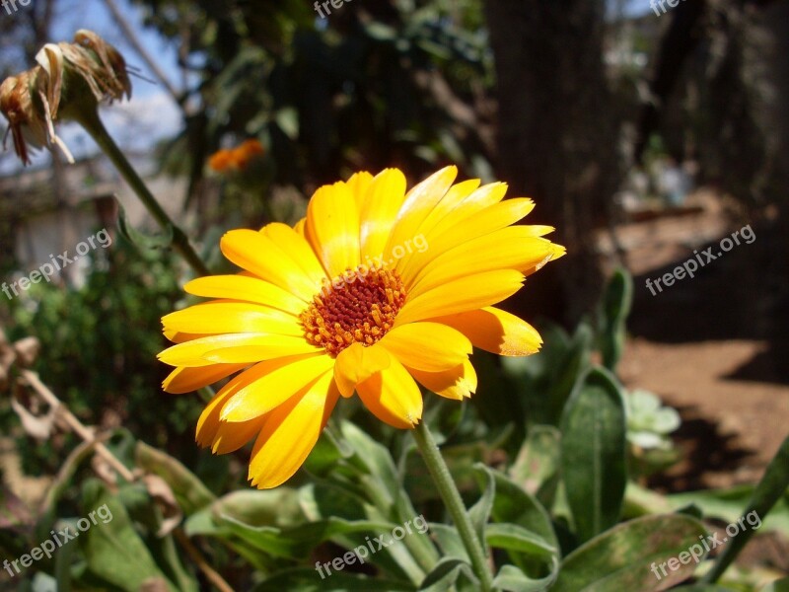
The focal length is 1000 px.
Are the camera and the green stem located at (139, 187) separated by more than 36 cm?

no

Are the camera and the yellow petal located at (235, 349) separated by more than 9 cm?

yes

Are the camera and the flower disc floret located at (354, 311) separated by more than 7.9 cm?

yes

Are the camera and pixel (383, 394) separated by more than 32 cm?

no

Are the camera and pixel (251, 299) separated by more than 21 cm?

no

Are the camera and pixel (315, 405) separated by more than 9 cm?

yes

